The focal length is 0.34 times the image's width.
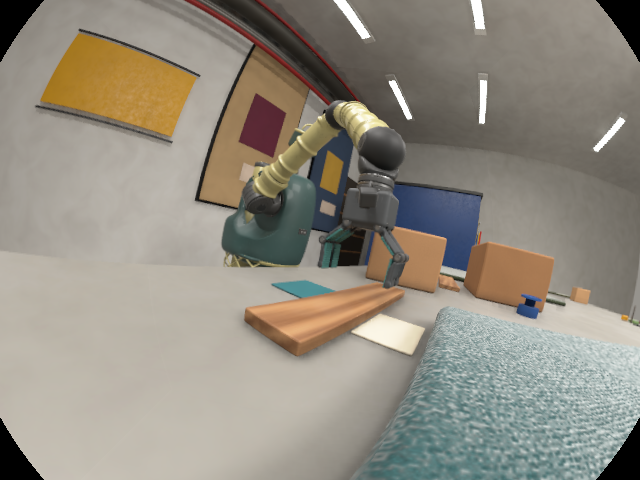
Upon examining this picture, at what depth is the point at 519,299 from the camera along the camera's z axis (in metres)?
0.620

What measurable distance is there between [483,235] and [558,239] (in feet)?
7.770

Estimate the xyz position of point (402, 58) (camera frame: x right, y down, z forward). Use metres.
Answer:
(1.438, -3.163, 2.732)

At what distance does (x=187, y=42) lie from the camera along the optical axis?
1.531 m

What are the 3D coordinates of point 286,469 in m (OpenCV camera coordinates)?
(-0.018, 0.122, 0.071)

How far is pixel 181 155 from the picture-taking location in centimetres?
203.5

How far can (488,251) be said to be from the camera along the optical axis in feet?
2.340

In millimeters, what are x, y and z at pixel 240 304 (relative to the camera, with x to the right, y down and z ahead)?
(-115, 93, 296)

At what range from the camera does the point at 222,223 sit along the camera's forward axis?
269.8 cm

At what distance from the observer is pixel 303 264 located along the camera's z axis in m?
4.281

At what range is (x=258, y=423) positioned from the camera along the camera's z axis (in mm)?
102

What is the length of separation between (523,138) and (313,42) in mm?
5141

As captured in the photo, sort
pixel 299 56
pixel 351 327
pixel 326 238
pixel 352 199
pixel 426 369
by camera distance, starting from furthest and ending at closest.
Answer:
pixel 299 56 → pixel 326 238 → pixel 352 199 → pixel 351 327 → pixel 426 369

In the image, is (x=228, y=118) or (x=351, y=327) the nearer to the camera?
(x=351, y=327)

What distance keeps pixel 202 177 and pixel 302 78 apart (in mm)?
2134

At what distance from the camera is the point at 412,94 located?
368.0 centimetres

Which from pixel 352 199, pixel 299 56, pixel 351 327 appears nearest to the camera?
pixel 351 327

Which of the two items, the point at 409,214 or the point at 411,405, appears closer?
the point at 411,405

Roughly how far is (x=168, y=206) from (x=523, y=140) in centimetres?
709.2

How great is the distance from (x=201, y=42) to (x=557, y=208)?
8.103 m

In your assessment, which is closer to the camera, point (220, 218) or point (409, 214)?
point (220, 218)

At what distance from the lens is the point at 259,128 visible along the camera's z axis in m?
2.738

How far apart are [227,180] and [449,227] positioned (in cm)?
317.6
